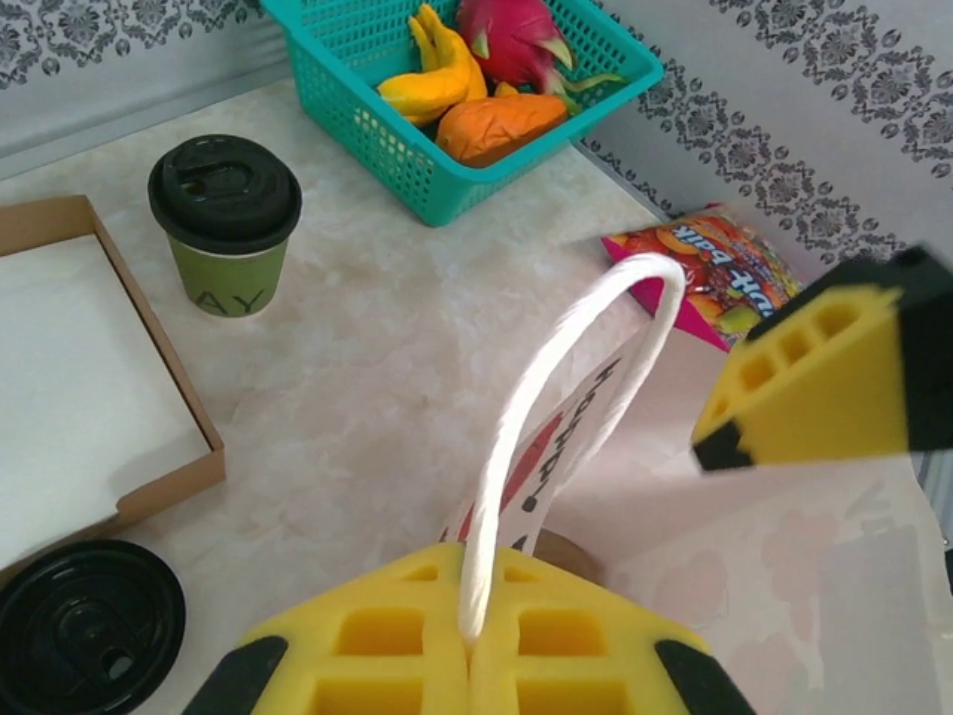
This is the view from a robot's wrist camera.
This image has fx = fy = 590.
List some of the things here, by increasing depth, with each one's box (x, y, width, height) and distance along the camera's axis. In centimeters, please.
- black plastic cup lid: [0, 541, 186, 174]; 30.6 cm
- green paper coffee cup: [149, 136, 153, 181]; 34.1 cm
- cardboard box: [0, 195, 225, 387]; 38.4 cm
- orange vegetable: [436, 94, 133, 74]; 51.5 cm
- yellow banana: [378, 4, 94, 112]; 51.5 cm
- teal plastic basket: [262, 0, 401, 226]; 57.6 cm
- pink dragon fruit: [457, 0, 167, 109]; 61.0 cm

